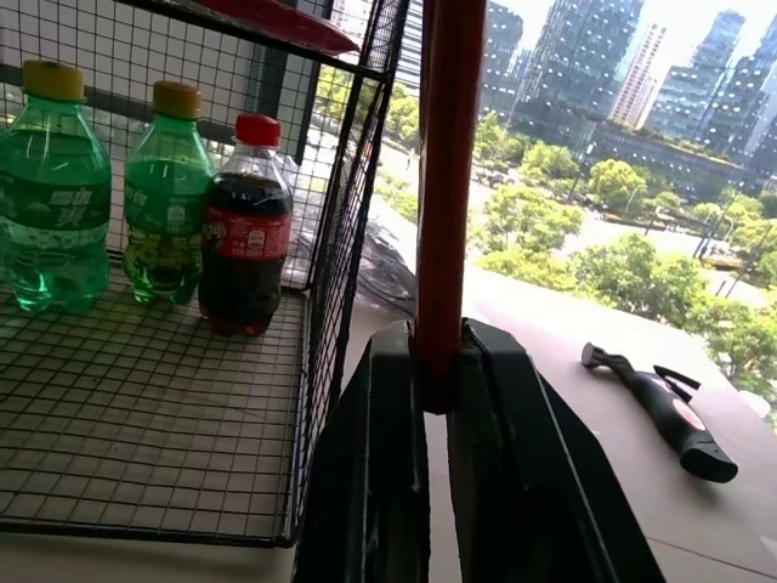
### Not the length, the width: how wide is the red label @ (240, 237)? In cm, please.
about 3.0 cm

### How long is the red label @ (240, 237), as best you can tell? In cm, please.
about 5.7 cm

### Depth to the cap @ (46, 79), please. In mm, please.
about 260 mm

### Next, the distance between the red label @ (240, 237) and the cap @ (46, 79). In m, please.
about 0.135 m

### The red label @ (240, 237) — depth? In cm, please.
about 32.0 cm

